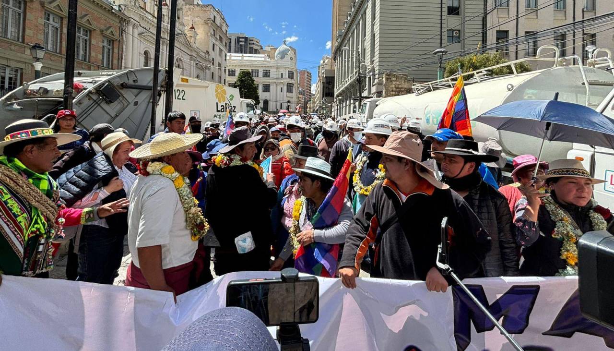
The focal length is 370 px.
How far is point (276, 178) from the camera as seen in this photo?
16.8 ft

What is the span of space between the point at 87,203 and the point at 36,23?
90.3 feet

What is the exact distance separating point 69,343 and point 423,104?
466 inches

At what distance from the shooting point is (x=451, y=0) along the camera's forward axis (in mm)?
35469

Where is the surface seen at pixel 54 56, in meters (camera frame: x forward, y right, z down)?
(25.41, -17.43, -8.23)

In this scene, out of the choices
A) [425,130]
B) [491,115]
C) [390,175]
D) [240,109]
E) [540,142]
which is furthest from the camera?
[240,109]

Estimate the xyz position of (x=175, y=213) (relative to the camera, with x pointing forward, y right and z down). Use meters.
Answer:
(2.54, -0.91, 0.26)

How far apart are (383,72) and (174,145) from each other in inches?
1412

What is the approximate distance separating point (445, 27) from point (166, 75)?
30371mm

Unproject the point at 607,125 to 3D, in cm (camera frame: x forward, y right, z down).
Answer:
(307, 251, -42)

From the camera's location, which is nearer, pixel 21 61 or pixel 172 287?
pixel 172 287

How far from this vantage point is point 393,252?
7.85ft

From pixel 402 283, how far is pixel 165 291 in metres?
1.51

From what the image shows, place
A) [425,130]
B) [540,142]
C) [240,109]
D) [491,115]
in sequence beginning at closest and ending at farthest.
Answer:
[491,115] → [540,142] → [425,130] → [240,109]

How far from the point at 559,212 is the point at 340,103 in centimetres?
6660

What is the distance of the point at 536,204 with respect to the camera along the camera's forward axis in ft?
8.43

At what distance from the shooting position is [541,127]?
4008 millimetres

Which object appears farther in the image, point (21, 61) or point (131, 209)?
point (21, 61)

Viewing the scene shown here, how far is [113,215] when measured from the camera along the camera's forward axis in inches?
130

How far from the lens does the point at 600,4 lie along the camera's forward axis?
32.7 meters

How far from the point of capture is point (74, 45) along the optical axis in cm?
684

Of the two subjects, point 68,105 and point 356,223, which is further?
point 68,105

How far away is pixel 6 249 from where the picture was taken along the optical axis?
7.32 ft
